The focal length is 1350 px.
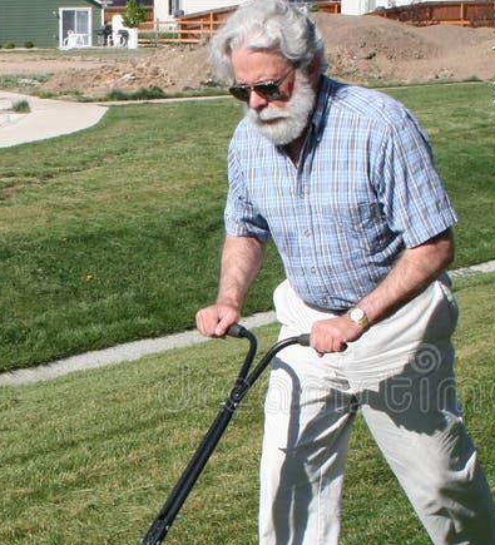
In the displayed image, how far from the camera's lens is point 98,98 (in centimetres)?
2725

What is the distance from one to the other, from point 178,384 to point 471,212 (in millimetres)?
8116

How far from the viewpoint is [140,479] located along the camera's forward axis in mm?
6494

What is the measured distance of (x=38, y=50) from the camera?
56.5 meters

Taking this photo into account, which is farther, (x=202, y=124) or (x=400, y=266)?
(x=202, y=124)

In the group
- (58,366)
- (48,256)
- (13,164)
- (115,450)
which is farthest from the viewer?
(13,164)

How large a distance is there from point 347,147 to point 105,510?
2.77m

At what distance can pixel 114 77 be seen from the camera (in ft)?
100

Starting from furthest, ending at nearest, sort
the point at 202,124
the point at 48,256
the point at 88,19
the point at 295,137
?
the point at 88,19 → the point at 202,124 → the point at 48,256 → the point at 295,137

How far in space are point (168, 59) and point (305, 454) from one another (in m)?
27.4

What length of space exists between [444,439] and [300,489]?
0.47 m

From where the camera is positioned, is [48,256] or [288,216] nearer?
[288,216]

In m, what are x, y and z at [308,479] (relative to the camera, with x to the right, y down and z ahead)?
(0.19, 0.63, 4.11)

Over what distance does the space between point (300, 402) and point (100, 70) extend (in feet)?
90.6

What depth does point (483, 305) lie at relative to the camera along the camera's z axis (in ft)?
35.4

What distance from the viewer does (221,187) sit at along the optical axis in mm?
15529

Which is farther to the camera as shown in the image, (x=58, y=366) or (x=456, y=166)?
(x=456, y=166)

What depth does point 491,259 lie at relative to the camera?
14370 millimetres

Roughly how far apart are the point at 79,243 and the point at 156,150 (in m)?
5.10

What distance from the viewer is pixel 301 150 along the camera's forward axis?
154 inches

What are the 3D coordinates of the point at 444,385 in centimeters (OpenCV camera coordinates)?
(60, 34, 408)

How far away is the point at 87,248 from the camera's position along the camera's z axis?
12.8 metres

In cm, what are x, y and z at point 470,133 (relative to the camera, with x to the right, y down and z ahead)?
(327, -204, 1980)
